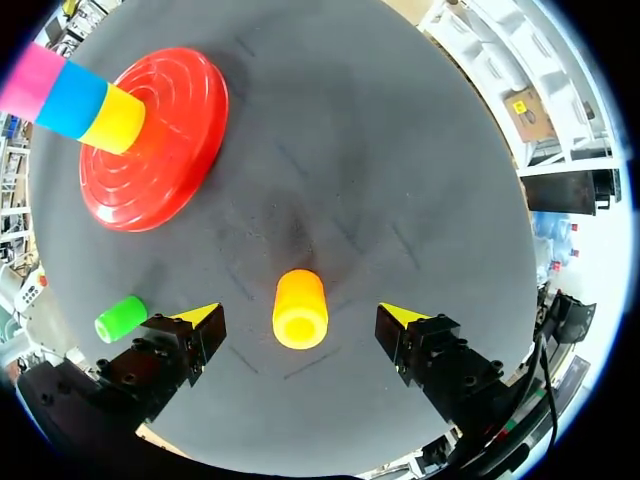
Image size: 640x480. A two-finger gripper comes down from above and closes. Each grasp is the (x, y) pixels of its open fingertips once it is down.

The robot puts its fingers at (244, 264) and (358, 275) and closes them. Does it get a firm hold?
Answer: No

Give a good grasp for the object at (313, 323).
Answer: [[260, 299], [340, 303]]

